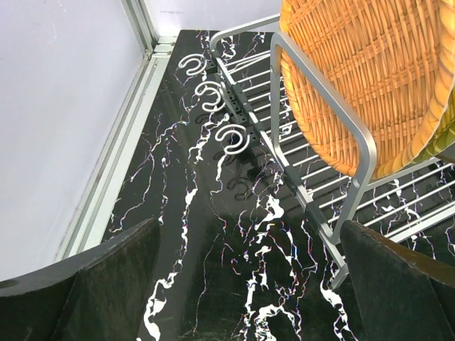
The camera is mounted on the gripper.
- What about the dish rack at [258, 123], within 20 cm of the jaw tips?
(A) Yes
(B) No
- B
